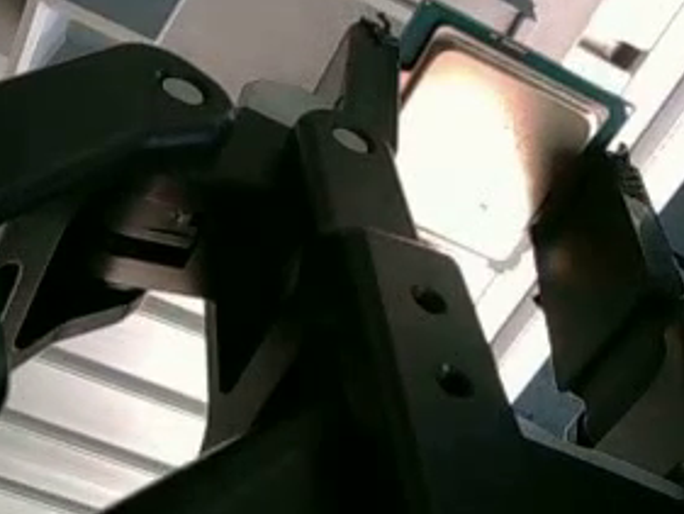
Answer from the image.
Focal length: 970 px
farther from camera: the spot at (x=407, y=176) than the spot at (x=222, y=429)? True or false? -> true
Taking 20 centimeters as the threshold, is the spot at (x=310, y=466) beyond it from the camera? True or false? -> false
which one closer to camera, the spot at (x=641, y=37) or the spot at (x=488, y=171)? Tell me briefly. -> It's the spot at (x=488, y=171).
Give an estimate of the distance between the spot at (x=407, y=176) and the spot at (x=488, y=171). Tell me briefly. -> Straight line: 1.3 centimeters.
